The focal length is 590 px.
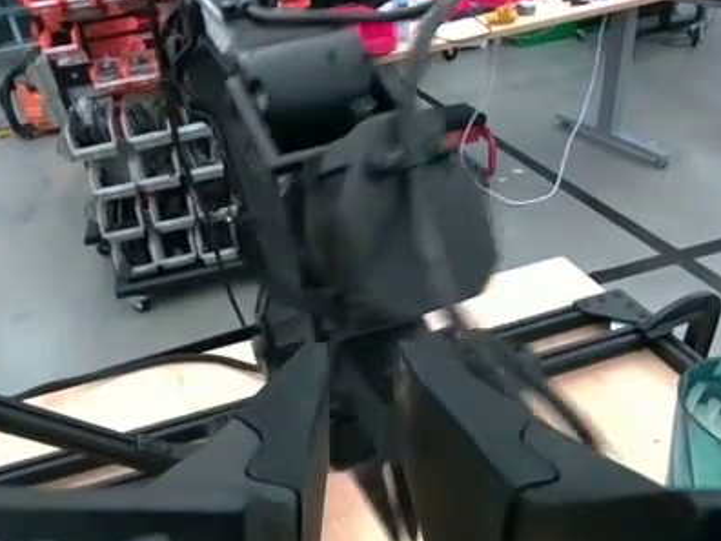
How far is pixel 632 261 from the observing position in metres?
2.267

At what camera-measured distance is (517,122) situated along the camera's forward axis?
346.2 centimetres

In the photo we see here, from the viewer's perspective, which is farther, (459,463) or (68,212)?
(68,212)

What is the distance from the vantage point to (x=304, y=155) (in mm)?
246

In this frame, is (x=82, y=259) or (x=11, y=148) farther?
(x=11, y=148)

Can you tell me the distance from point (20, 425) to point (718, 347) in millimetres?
1955

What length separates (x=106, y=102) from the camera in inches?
74.59

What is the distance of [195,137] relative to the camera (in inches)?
79.38

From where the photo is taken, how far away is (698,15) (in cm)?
445.1

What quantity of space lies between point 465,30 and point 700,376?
2011mm

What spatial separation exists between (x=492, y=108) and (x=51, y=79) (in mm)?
2589

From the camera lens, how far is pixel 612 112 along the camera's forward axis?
301.8cm

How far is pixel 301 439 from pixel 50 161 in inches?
163.50

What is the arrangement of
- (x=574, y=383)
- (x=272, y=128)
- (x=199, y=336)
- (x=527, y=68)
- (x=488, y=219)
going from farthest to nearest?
(x=527, y=68) > (x=199, y=336) > (x=574, y=383) > (x=272, y=128) > (x=488, y=219)

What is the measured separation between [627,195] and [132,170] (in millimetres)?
2063

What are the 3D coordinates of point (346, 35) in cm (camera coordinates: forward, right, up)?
(29.1, -0.7, 11.6)

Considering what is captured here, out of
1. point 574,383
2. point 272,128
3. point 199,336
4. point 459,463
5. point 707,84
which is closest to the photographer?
point 459,463

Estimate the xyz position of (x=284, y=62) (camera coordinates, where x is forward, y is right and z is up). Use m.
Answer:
(0.275, -0.036, 0.098)

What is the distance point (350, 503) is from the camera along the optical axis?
52.3 cm

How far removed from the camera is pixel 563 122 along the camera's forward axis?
3404 millimetres

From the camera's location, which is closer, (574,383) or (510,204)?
(574,383)

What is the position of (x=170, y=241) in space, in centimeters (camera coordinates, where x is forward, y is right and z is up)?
(217.3, -72.3, 11.0)

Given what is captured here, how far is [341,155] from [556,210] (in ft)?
8.345
